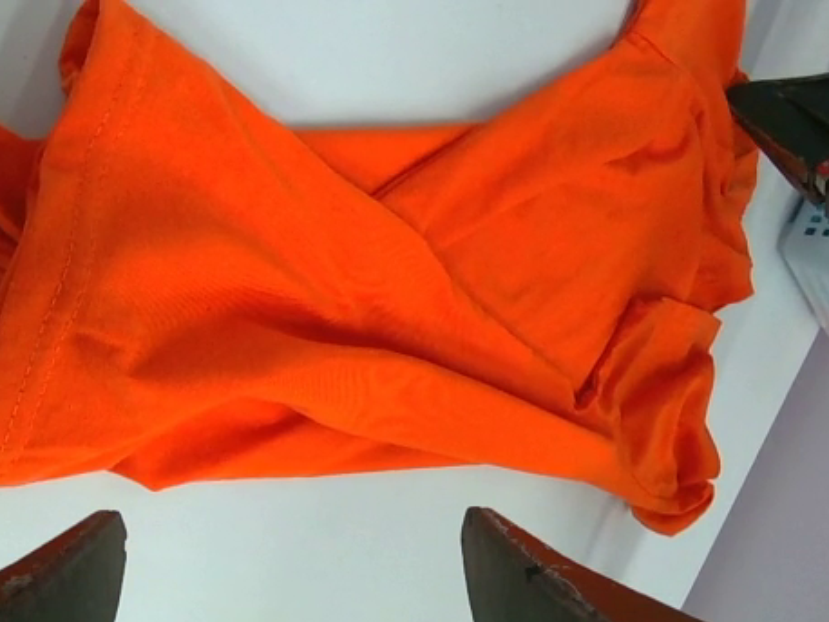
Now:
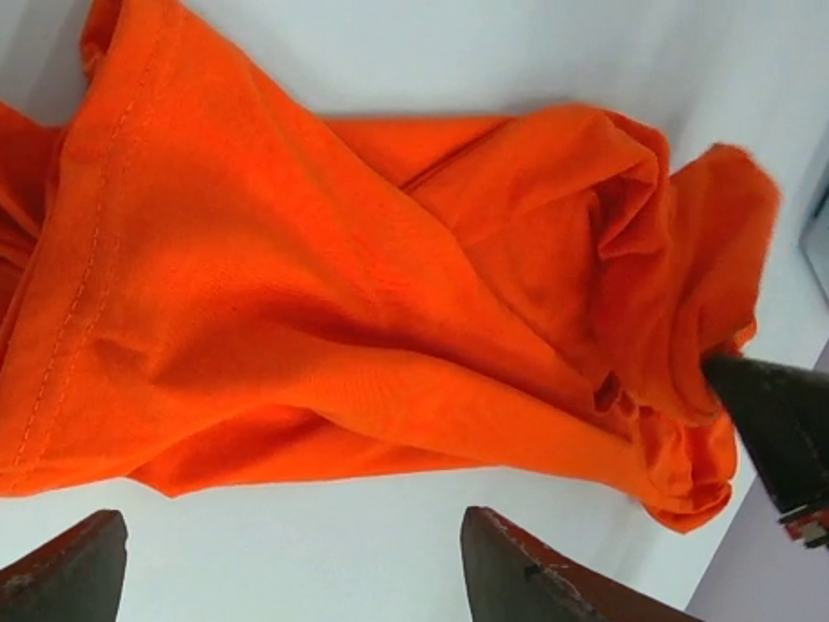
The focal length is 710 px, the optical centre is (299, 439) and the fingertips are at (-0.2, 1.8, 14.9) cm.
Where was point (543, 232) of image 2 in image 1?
[517, 233]
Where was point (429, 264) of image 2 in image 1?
[402, 267]
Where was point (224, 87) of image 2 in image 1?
[194, 101]
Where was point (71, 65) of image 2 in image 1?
[51, 82]
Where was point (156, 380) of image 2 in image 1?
[133, 373]
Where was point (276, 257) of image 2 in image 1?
[249, 260]
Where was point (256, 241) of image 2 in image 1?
[229, 244]
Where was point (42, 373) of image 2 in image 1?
[24, 366]
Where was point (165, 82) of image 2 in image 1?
[138, 96]
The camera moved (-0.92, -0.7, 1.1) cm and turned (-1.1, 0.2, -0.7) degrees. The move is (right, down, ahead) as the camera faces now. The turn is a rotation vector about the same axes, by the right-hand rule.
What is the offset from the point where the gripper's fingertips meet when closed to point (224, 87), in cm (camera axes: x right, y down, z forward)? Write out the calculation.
Match in image 1: (194, 101)
Lens distortion: small
Corrected for the turn = (194, 101) rotated by (1.1, -0.2, 0.7) degrees = (195, 83)
Parallax in x = 195 - 224 = -29 px
Pixels from centre = 195 - 299 = -104 px
Depth = (focal length × move right - pixels from centre × move ahead) / parallax = (710 × (-0.92) - (-104) × 1.1) / (-29) = (-653.2 - (-114.4)) / (-29) = -538.8 / (-29) = 18.6 cm
Right of the camera = (x - centre x) × depth / focal length = (224 - 299) × 18.6 / 710 = -2.0 cm
Down from the camera = (y - centre y) × depth / focal length = (87 - 439) × 18.6 / 710 = -9.2 cm
Offset = (right, down, depth) - fingertips = (-2.0, -9.2, 18.6) - (-0.2, 1.8, 14.9) = (-1.8, -11.0, 3.7) cm
Between the fingers? no
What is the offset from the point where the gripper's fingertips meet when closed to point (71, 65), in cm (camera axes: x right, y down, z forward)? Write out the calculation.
Match in image 1: (51, 82)
Lens distortion: small
Corrected for the turn = (51, 82) rotated by (1.1, -0.2, 0.7) degrees = (50, 61)
Parallax in x = 50 - 71 = -21 px
Pixels from centre = 50 - 299 = -249 px
Depth = (focal length × move right - pixels from centre × move ahead) / parallax = (710 × (-0.92) - (-249) × 1.1) / (-21) = (-653.2 - (-273.9)) / (-21) = -379.3 / (-21) = 18.1 cm
Right of the camera ≈ -5.9 cm
Down from the camera ≈ -9.7 cm
Offset = (right, down, depth) - fingertips = (-5.9, -9.7, 18.1) - (-0.2, 1.8, 14.9) = (-5.7, -11.5, 3.2) cm
Between the fingers? no
